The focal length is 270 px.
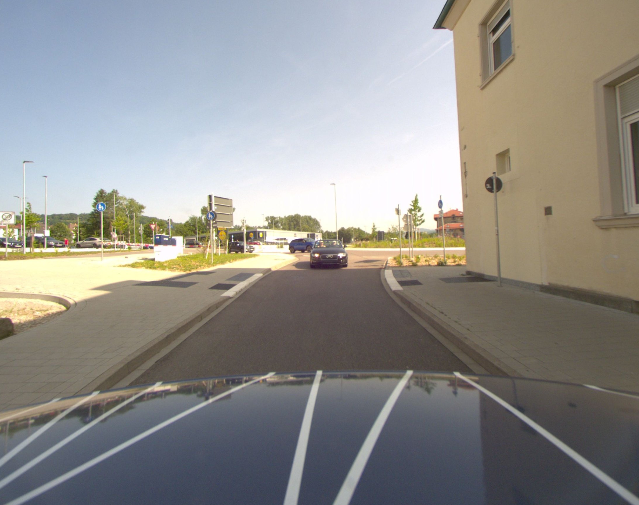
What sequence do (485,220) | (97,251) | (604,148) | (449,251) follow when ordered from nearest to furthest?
(604,148), (485,220), (449,251), (97,251)

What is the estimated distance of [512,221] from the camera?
644 centimetres

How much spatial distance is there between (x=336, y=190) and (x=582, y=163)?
29.5 m

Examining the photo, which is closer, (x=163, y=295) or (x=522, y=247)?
(x=522, y=247)

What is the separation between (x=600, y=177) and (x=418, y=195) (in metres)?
29.9

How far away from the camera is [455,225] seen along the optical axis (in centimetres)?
7860

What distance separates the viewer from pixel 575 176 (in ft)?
15.6

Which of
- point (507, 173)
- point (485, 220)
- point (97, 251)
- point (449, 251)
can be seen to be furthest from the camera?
point (97, 251)

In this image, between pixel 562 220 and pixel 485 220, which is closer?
pixel 562 220

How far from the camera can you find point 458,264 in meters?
13.2

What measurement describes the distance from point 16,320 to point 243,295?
4.64 m

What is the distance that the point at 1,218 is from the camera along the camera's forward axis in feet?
60.8

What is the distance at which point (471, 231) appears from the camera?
8.17 metres

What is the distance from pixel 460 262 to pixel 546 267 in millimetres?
7894

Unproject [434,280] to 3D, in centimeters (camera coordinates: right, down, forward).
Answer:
(379, 90, 883)

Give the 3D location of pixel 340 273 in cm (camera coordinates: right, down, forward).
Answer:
(89, 89, 1156)

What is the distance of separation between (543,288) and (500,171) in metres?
3.11

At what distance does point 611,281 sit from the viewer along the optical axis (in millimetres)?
4317

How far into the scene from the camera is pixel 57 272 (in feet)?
30.9

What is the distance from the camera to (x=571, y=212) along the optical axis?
4883 millimetres

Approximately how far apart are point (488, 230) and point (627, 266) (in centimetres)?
337

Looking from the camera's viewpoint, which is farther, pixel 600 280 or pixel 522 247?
pixel 522 247

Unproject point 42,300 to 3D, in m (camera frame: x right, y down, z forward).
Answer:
(-6.41, 1.09, 6.25)
